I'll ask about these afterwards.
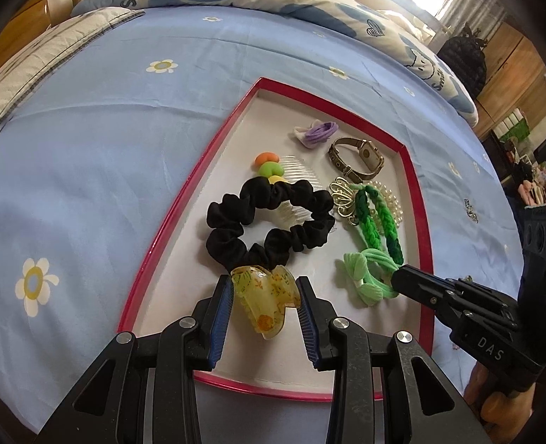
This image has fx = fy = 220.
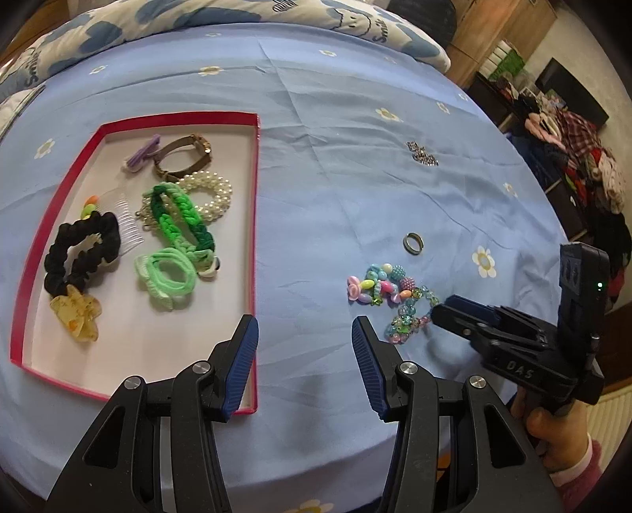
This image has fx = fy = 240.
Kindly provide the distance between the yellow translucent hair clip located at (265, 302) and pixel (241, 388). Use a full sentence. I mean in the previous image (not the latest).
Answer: Pixel (241, 388) lies at a distance from the yellow translucent hair clip located at (265, 302) of about 4.8 cm.
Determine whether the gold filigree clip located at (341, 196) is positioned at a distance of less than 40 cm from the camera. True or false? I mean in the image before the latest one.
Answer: true
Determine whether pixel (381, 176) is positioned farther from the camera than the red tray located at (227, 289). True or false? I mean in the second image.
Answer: true
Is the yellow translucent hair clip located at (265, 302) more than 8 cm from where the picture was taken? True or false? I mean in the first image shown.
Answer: true
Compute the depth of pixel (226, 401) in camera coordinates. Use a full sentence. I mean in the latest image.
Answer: The range from the camera to pixel (226, 401) is 6.7 cm.
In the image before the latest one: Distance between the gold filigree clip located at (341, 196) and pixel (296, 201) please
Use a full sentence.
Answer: The real-world distance between the gold filigree clip located at (341, 196) and pixel (296, 201) is approximately 6.3 cm.
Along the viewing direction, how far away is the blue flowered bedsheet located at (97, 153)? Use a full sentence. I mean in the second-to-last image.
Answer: The blue flowered bedsheet located at (97, 153) is at a depth of 14.1 cm.
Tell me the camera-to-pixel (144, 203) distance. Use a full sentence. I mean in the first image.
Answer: The depth of pixel (144, 203) is 13.8 cm.
